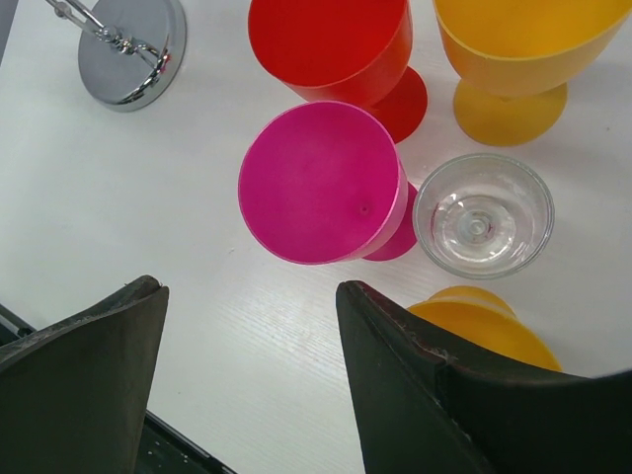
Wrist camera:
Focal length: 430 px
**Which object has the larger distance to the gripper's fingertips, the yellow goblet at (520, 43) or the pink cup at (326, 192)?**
The yellow goblet

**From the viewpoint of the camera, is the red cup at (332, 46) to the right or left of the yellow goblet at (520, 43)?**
Left

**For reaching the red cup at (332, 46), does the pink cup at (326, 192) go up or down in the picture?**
Up

